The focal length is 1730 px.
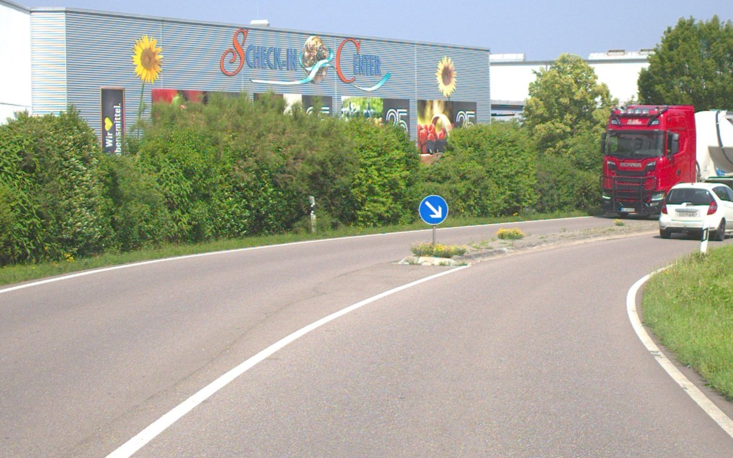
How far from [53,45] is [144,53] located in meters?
3.66

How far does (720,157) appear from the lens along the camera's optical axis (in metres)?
63.5

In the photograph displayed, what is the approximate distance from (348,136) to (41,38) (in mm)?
14193

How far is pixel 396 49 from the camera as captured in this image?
72.2m

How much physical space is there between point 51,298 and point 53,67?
115 ft

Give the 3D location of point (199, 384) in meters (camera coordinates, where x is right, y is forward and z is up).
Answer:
(-1.32, 13.71, -1.22)

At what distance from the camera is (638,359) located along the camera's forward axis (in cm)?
1675

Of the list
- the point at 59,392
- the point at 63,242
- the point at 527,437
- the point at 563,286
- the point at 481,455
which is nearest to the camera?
the point at 481,455

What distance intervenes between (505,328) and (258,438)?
954 centimetres

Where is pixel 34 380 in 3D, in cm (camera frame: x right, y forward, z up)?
(-260, 1362, -118)

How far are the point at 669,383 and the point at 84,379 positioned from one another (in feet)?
16.0

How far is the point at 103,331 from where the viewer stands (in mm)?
18217

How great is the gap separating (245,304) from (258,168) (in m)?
18.8

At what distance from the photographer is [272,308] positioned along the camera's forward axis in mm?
21986

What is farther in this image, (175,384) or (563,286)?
(563,286)

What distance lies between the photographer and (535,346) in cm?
1784

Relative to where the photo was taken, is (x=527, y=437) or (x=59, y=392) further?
(x=59, y=392)

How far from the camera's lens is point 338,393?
13.2 meters

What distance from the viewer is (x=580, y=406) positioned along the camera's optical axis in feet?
42.4

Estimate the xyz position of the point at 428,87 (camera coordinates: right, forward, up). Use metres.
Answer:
(2.65, 74.37, 6.03)

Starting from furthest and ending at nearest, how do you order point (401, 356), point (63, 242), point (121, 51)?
point (121, 51) → point (63, 242) → point (401, 356)

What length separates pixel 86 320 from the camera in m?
19.3

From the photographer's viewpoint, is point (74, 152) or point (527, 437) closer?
point (527, 437)
